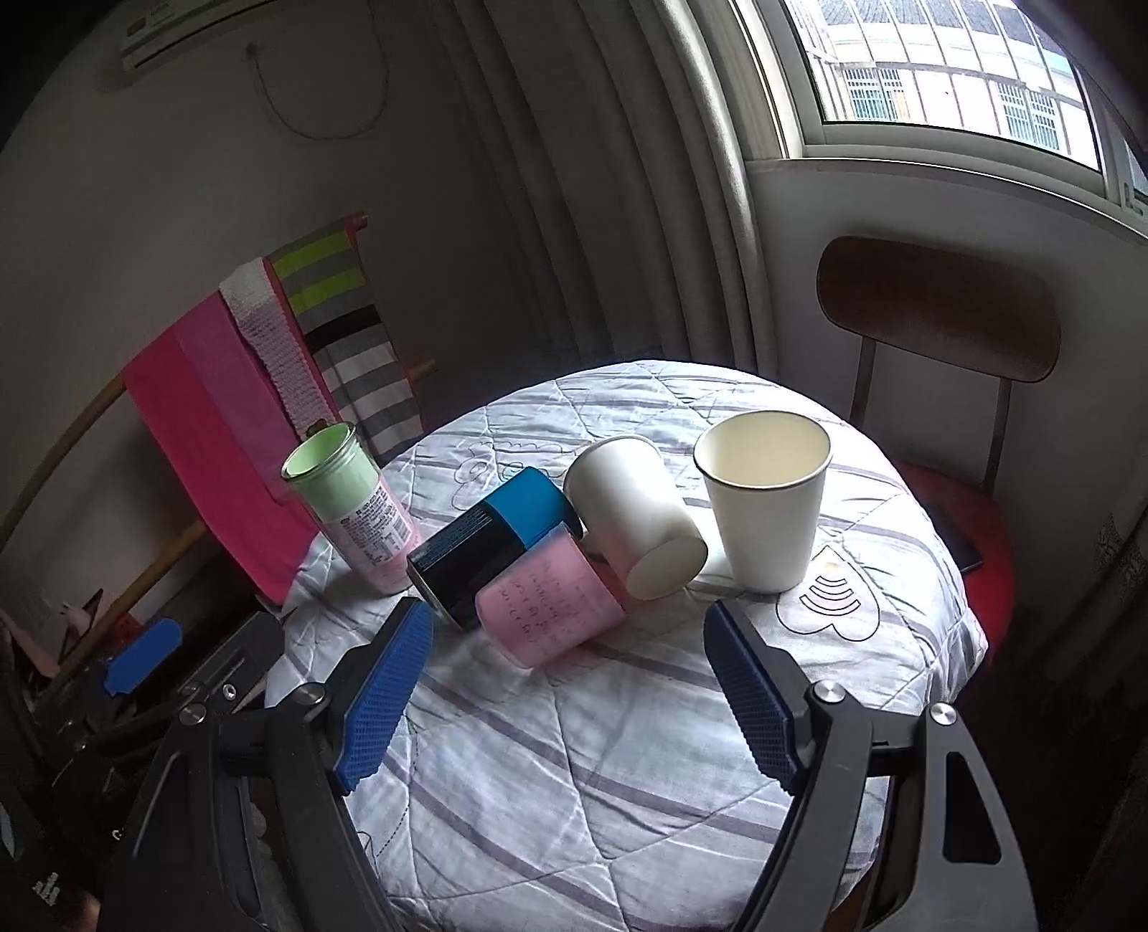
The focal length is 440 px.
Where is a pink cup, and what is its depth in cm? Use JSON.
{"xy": [547, 603], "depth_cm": 21.9}
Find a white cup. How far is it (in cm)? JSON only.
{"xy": [763, 464], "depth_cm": 23.0}
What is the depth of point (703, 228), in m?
0.704
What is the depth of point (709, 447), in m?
0.224
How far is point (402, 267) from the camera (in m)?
1.210
